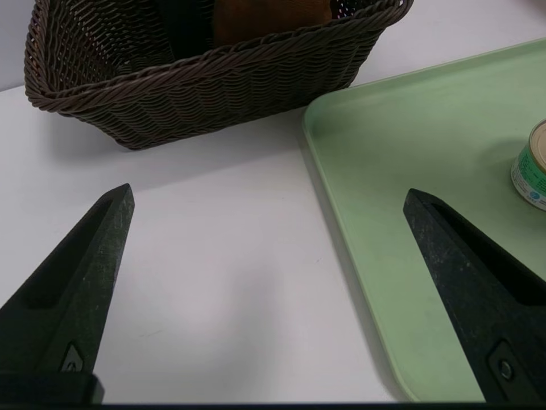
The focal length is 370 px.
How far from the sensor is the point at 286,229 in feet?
0.947

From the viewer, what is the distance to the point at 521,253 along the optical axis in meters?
0.260

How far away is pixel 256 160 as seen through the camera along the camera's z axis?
1.077 ft

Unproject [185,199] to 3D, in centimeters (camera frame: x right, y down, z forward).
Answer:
(-7.7, -0.5, 31.3)

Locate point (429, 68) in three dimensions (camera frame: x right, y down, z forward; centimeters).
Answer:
(14.1, -12.5, 34.7)

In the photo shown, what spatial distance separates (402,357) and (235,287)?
0.117 meters

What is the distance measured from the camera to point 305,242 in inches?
11.07

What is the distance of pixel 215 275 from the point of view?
273 mm

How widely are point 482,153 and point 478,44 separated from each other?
142 mm

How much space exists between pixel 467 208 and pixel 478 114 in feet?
0.321

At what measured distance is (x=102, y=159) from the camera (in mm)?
348

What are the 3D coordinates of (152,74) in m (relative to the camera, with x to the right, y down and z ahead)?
(-0.084, -0.091, 0.249)

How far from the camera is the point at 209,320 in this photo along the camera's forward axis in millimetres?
255

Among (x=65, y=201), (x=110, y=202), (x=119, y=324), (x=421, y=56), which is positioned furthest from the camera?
(x=421, y=56)

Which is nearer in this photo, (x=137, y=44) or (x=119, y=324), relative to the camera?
(x=119, y=324)

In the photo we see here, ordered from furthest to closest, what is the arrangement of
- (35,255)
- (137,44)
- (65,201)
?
1. (137,44)
2. (65,201)
3. (35,255)

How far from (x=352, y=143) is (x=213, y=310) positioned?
0.181m

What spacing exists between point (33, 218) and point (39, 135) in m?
0.112

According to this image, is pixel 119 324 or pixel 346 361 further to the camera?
pixel 119 324

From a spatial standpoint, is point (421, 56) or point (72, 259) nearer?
point (72, 259)

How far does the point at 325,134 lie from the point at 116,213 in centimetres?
25.6

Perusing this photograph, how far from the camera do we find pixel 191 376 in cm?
23.6

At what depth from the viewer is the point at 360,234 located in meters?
0.279
